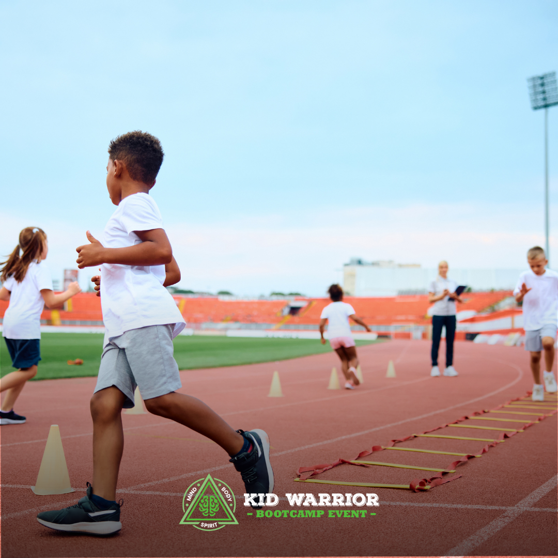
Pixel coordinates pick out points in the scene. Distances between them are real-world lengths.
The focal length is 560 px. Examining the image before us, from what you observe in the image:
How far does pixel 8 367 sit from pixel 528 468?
1238 centimetres

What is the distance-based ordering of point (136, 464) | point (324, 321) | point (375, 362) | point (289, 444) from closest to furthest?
point (136, 464), point (289, 444), point (324, 321), point (375, 362)

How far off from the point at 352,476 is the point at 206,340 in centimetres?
3157

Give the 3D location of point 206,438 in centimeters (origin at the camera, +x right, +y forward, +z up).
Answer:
(-72, 550, -158)

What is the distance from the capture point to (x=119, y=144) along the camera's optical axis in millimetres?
3137

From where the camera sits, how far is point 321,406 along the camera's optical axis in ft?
26.3

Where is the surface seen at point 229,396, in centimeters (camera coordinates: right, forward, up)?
(-83, 935, -196)

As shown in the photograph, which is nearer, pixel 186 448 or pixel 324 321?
pixel 186 448

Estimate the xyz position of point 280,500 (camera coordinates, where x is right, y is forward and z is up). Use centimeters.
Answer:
(1, 341, -135)

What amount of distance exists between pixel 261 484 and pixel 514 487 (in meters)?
1.82

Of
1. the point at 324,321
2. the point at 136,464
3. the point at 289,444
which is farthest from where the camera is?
the point at 324,321

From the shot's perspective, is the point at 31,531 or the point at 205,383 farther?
the point at 205,383

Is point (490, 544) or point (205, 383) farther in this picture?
point (205, 383)

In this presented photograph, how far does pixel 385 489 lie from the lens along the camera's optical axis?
367cm

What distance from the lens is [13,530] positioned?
2865 millimetres

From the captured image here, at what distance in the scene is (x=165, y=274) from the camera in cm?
320

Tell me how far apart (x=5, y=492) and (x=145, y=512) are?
1.08 meters

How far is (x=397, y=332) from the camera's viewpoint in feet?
157

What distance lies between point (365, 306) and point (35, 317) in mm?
67400

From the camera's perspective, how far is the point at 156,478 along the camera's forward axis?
3967mm

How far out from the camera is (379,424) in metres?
6.47

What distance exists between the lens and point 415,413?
7.32 meters

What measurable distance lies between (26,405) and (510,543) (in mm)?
7047
